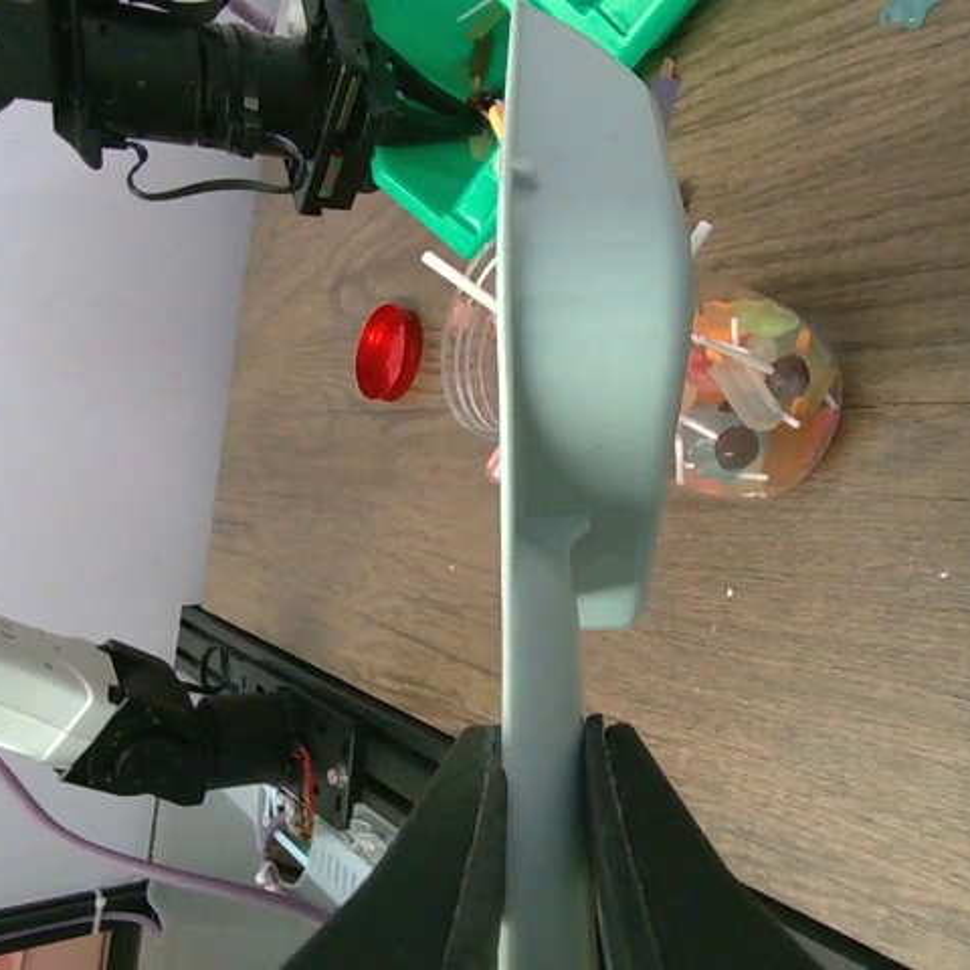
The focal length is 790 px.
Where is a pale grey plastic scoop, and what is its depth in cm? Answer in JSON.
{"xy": [593, 241], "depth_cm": 9.3}
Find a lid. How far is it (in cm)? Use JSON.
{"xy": [386, 368], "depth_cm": 53.0}
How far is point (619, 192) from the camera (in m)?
0.098
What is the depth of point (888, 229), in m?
0.273
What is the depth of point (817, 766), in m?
0.272
